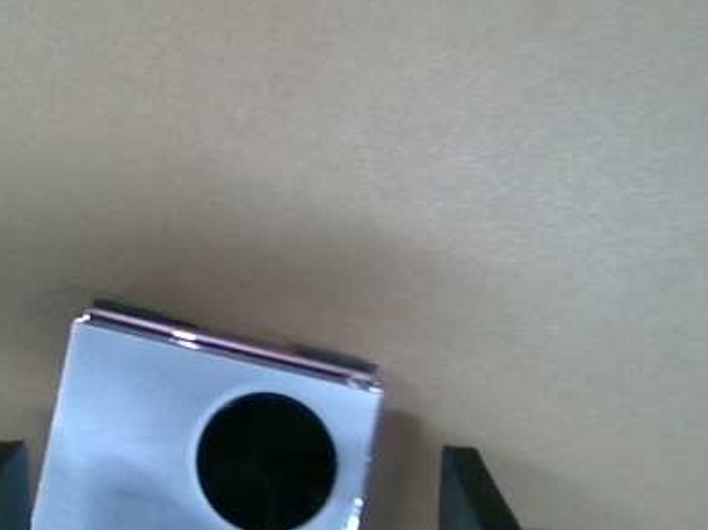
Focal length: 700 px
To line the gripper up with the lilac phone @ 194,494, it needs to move 1 cm to the left.
